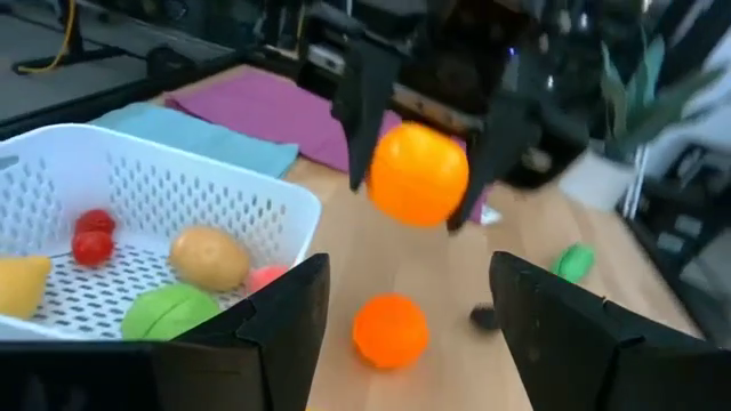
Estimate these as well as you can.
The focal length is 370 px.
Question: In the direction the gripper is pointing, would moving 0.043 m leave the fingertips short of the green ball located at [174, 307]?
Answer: Yep.

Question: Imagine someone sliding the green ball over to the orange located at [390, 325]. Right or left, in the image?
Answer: right

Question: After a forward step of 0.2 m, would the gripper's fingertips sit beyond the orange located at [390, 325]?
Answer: Yep.

